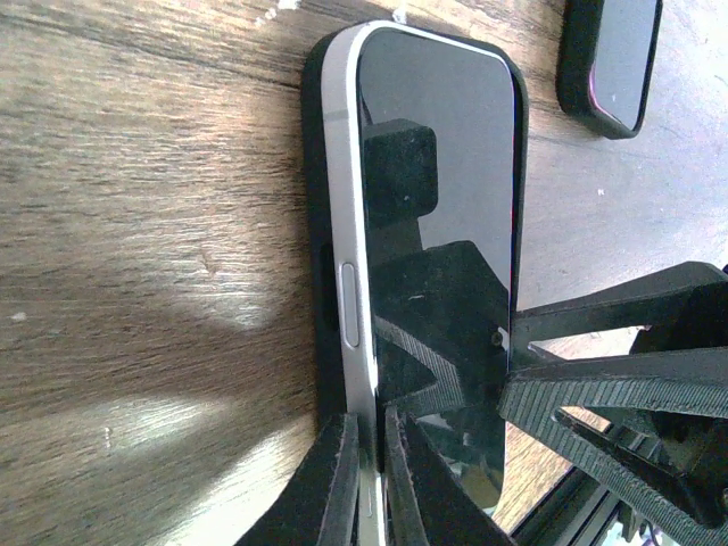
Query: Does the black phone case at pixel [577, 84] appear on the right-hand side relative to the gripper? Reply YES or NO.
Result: YES
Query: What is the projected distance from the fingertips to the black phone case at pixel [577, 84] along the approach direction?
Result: 0.107 meters
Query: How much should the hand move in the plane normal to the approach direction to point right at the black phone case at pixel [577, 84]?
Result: 0.077 meters to the right, then 0.067 meters up
